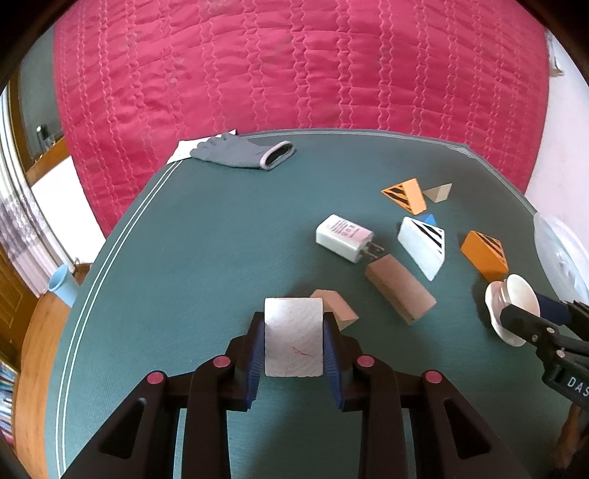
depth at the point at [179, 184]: 13 inches.
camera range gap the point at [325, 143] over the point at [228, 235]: 7 inches.
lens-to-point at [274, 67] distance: 14 inches.
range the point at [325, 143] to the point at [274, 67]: 9 inches.
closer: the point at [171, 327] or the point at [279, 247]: The point at [171, 327].
